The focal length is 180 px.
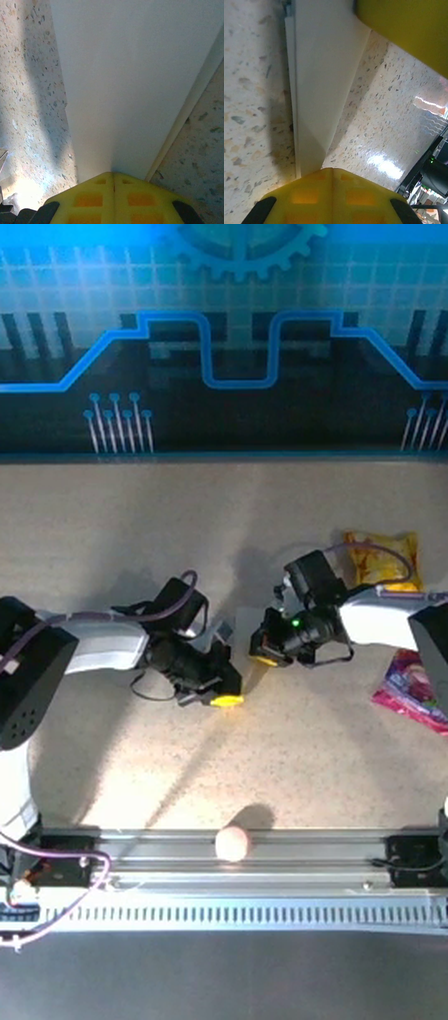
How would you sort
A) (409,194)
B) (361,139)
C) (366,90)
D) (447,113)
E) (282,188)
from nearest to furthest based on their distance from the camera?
(282,188) → (366,90) → (361,139) → (447,113) → (409,194)

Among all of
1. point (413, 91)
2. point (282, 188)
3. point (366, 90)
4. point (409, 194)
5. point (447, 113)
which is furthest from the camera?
point (409, 194)

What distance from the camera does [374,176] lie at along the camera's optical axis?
7.02 inches

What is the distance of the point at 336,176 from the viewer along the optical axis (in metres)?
0.080

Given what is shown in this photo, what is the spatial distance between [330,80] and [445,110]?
0.330 meters

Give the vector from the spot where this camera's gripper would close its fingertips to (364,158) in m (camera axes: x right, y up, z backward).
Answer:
(0.023, 0.000, -0.042)

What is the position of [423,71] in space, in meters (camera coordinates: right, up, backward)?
(0.069, 0.032, -0.146)

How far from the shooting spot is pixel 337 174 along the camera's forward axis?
8.2 centimetres

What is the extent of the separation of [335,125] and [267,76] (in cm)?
4.4

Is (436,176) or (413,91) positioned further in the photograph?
(436,176)

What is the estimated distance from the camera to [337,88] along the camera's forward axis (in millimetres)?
73

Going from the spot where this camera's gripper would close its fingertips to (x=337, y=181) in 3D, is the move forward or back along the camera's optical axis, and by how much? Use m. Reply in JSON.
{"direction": "back", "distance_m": 0.018}

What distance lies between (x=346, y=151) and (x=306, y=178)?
0.118 ft

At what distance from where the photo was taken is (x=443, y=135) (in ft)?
1.715

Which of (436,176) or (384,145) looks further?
(436,176)

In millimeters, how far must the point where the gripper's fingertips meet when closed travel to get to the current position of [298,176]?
20

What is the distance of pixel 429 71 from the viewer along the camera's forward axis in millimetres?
159

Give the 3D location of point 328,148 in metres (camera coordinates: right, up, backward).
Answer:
(-0.004, -0.018, -0.089)

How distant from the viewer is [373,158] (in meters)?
0.151

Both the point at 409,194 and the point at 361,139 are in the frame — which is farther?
the point at 409,194

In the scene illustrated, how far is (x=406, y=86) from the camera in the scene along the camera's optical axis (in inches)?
5.21

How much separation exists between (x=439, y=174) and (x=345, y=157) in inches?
13.60

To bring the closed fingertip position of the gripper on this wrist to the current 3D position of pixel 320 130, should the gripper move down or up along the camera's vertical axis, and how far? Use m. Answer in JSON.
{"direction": "up", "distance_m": 0.026}

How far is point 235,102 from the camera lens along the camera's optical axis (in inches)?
1.80

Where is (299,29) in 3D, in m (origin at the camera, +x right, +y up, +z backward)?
(-0.010, 0.022, -0.049)
